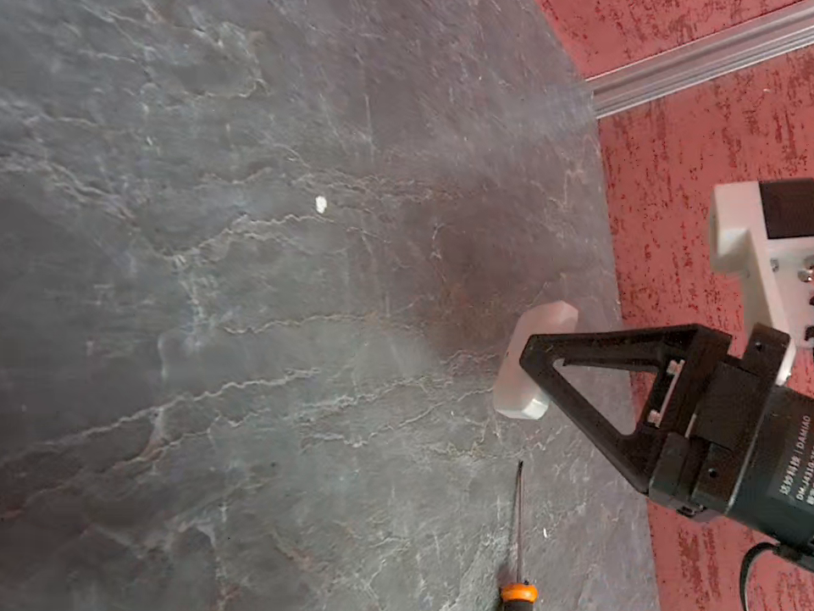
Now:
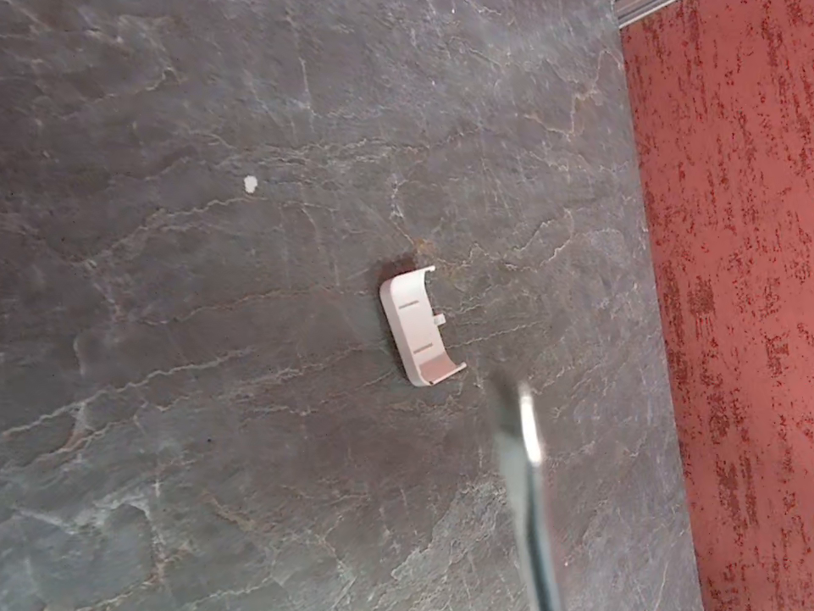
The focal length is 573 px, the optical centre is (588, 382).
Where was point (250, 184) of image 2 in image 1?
[320, 204]
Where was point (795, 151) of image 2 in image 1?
hidden
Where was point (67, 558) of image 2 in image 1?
[133, 586]
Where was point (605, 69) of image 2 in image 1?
[587, 153]
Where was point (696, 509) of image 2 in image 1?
[658, 582]
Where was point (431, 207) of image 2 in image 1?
[462, 253]
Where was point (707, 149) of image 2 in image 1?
[673, 234]
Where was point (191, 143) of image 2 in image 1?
[274, 155]
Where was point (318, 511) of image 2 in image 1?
[365, 553]
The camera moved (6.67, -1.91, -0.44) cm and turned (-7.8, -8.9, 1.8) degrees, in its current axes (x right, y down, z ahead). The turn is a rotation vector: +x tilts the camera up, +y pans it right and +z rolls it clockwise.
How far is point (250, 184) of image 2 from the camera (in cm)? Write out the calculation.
In image 1: (320, 204)
Lens distortion: small, but non-square pixels can throw off triangulation
Depth by eye ≈ 24.0 cm
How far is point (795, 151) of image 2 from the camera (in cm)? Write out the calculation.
In image 1: hidden, so can't triangulate
Depth by eye ≈ 61.6 cm
